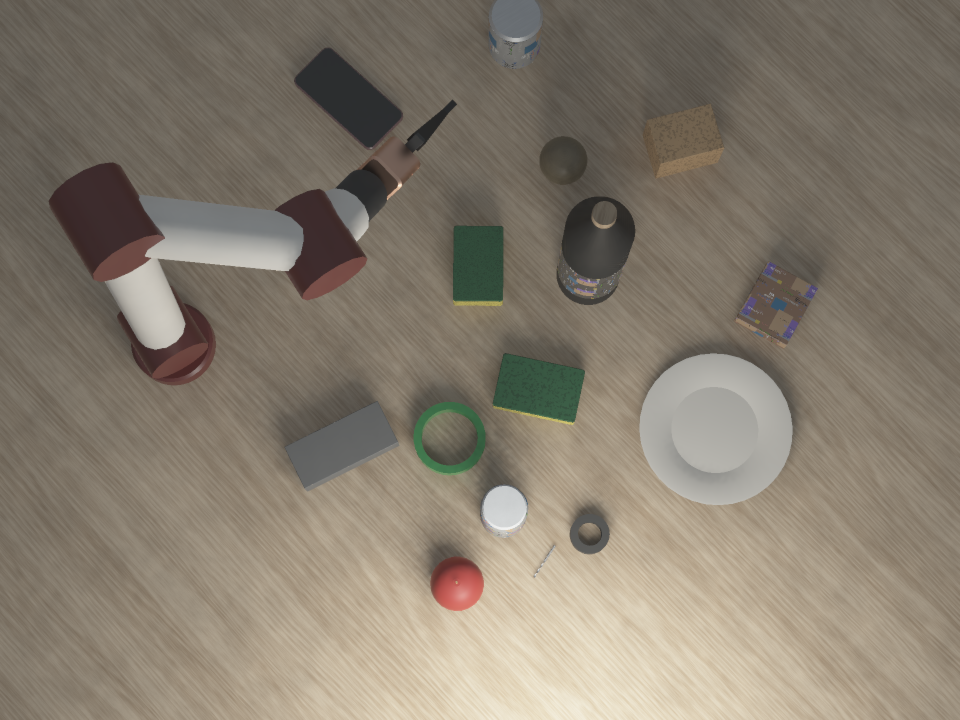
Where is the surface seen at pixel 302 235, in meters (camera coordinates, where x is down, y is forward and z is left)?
(-0.135, 1.800, 0.193)

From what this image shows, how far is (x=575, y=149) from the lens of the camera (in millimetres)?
2262

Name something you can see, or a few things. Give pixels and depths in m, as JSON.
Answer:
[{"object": "sponge", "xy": [478, 265], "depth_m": 2.263}, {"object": "plate", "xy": [715, 429], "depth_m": 2.250}]

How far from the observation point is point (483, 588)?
2183mm

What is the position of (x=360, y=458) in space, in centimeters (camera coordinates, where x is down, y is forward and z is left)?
(13.1, 221.0, 15.9)

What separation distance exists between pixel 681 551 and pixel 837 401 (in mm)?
298

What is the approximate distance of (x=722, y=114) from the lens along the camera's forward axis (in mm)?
2337

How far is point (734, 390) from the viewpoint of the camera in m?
2.260

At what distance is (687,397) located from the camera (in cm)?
225.8

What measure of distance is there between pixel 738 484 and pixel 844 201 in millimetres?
429

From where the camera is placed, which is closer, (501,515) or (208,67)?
(501,515)

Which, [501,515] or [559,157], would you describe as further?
[559,157]

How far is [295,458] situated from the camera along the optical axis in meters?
2.210

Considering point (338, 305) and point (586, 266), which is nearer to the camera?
point (586, 266)

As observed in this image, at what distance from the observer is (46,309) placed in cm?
228.5

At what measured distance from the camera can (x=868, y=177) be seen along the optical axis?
232.0 cm

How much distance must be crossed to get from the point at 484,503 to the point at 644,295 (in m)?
0.389

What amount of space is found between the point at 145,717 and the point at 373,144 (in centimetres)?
83.6
